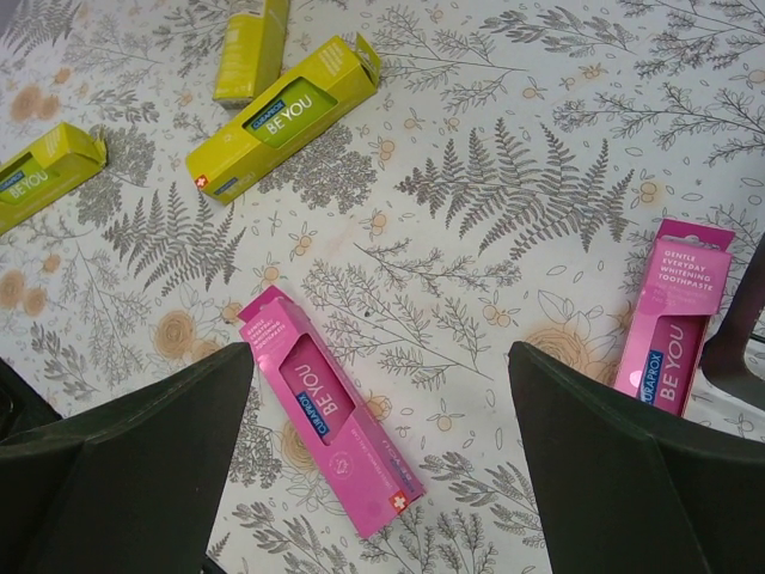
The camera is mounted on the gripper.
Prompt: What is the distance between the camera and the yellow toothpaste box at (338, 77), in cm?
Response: 34.8 centimetres

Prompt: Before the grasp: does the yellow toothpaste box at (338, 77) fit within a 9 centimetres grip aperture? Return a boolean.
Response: true

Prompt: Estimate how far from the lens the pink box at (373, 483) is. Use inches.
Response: 10.7 inches

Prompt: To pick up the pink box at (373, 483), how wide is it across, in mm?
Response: 45 millimetres

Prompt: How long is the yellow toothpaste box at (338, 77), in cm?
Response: 17.1 centimetres

